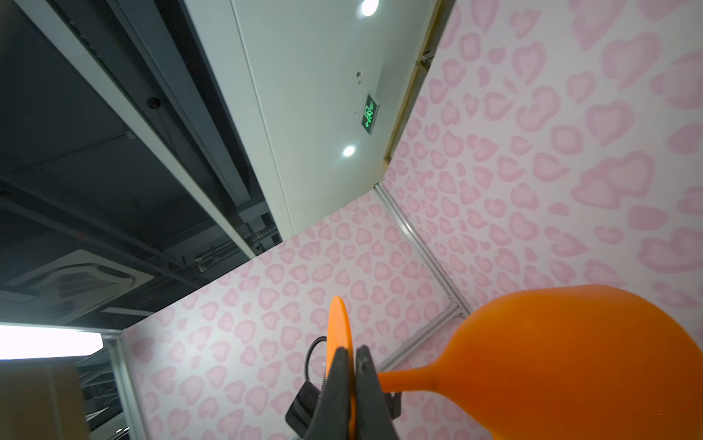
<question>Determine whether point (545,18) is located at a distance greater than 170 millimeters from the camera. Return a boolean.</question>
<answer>true</answer>
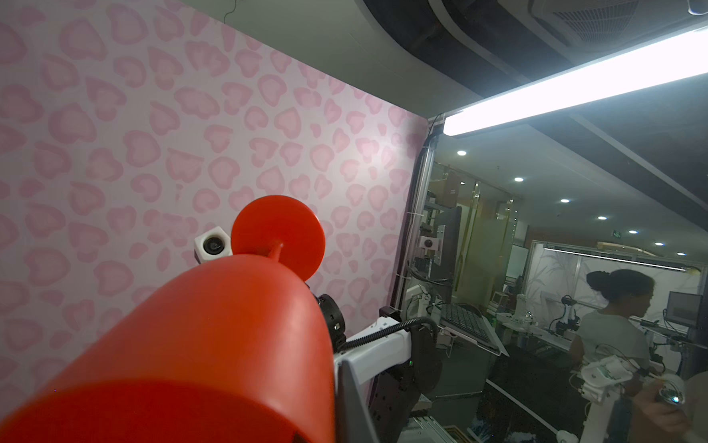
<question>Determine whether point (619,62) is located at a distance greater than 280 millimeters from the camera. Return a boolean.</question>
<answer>true</answer>
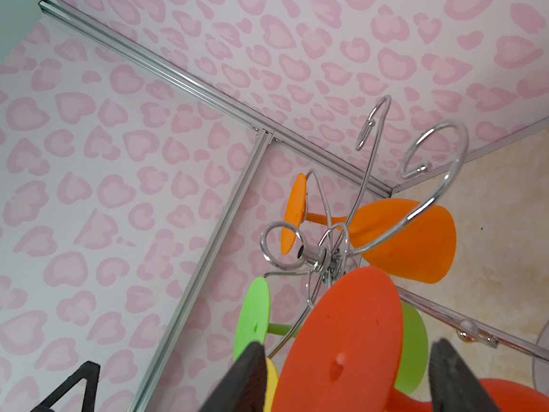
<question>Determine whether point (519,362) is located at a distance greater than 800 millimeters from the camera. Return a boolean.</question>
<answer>false</answer>
